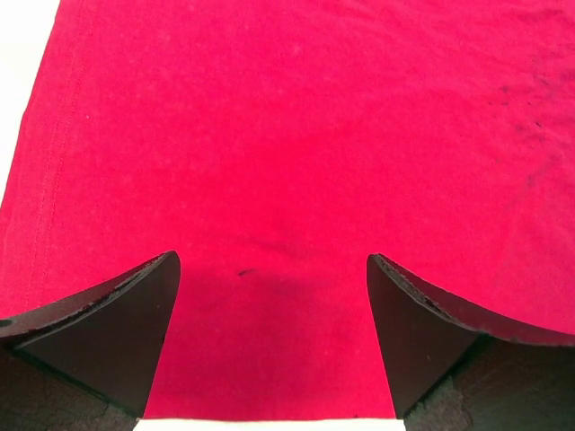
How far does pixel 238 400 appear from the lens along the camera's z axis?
0.771ft

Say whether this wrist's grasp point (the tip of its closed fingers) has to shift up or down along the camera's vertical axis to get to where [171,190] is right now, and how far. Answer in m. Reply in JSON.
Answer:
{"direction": "up", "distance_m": 0.036}

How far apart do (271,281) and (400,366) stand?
14.9cm

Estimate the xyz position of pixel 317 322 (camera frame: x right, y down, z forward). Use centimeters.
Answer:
(2.3, 7.5, 25.6)

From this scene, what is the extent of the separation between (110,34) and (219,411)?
0.264 meters

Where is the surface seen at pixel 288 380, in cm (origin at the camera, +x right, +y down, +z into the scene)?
(0.2, 11.2, 24.6)

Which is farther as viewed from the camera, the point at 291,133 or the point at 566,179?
the point at 566,179

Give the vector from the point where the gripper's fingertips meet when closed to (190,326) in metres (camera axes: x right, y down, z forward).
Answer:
(-0.058, 0.053, 0.083)

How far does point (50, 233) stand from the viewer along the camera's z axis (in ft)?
0.706

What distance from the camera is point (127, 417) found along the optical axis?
103mm

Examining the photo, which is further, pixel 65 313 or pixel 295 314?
pixel 295 314

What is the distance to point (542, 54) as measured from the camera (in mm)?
354

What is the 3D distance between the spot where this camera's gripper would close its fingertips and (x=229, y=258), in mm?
101

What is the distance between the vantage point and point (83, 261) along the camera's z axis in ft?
0.717

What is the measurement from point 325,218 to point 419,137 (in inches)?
4.44

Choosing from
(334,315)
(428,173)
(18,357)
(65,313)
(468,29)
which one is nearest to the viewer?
(18,357)

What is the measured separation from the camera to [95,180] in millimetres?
226

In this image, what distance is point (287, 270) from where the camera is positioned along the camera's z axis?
0.254 meters

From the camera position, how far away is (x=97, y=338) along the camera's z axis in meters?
0.087

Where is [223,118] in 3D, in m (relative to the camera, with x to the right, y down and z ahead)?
(-0.045, -0.073, 0.254)

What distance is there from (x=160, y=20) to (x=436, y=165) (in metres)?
0.244

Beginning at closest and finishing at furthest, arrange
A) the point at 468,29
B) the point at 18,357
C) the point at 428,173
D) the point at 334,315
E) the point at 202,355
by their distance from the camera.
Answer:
the point at 18,357 → the point at 202,355 → the point at 334,315 → the point at 428,173 → the point at 468,29

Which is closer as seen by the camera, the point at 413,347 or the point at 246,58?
the point at 413,347

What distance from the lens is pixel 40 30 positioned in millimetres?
227

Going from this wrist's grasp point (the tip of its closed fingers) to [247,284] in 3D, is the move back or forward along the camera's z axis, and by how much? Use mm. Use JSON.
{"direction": "forward", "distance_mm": 96}

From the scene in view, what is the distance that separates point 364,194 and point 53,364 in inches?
9.44

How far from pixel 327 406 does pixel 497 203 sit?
0.748 ft
